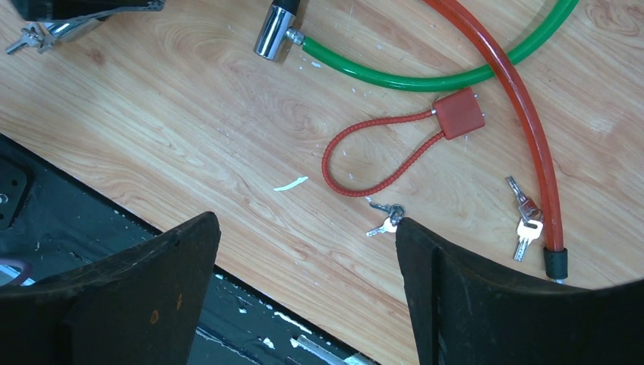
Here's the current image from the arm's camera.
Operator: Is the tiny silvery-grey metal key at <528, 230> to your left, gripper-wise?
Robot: No.
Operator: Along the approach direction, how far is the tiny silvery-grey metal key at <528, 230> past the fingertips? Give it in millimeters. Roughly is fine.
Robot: 69mm more.
